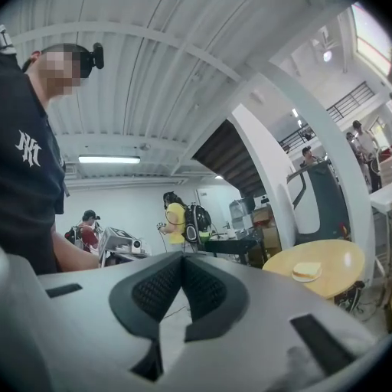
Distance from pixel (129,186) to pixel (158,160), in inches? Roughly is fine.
approx 48 inches

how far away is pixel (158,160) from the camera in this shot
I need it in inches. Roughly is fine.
I'd estimate 110 inches.

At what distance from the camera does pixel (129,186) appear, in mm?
Estimated at 3049 millimetres.

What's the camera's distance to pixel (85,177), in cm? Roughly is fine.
The camera is 232 centimetres from pixel (85,177).

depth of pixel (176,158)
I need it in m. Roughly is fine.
Estimated at 2.98 metres.

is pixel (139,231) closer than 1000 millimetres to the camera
No.

